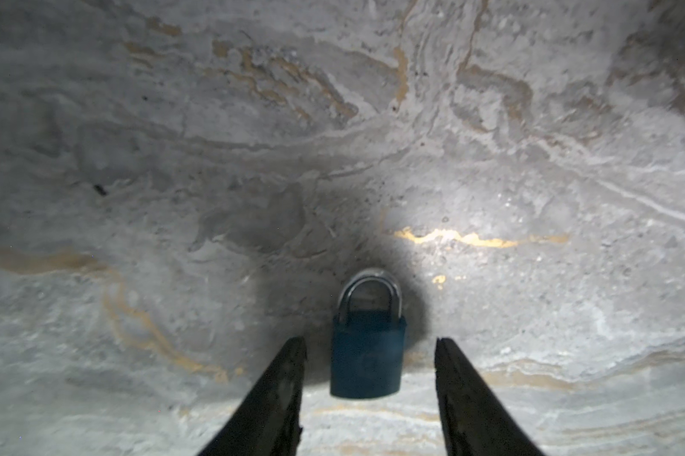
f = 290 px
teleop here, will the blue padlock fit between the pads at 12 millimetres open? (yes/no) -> no
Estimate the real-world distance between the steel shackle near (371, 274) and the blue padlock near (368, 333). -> 17 millimetres
